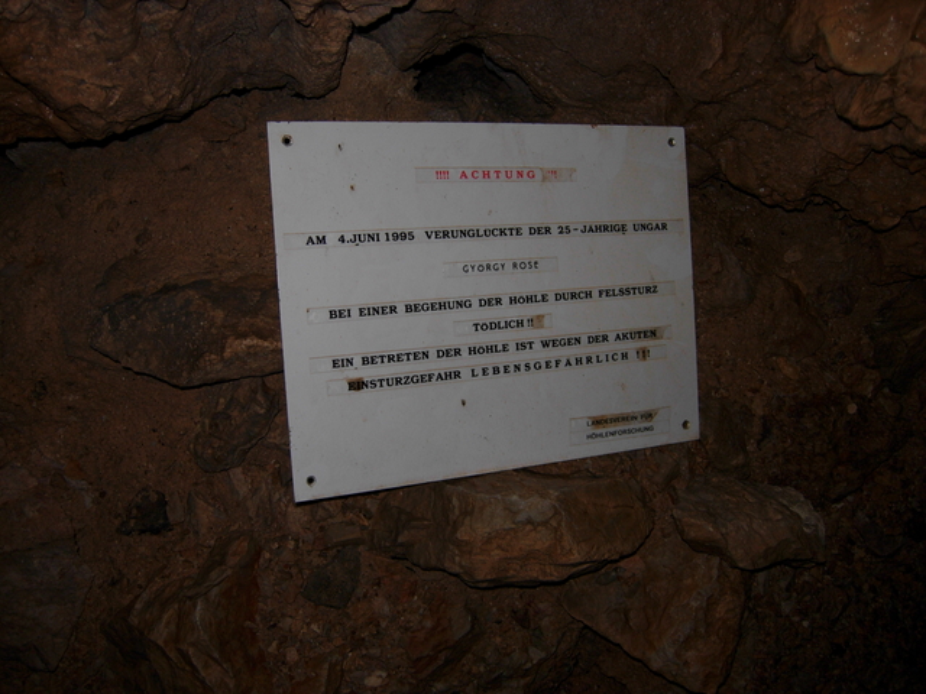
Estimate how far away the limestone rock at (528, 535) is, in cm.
87.6
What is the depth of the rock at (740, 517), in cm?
98.6
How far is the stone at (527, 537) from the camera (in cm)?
87.6
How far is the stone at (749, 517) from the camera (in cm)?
98.6
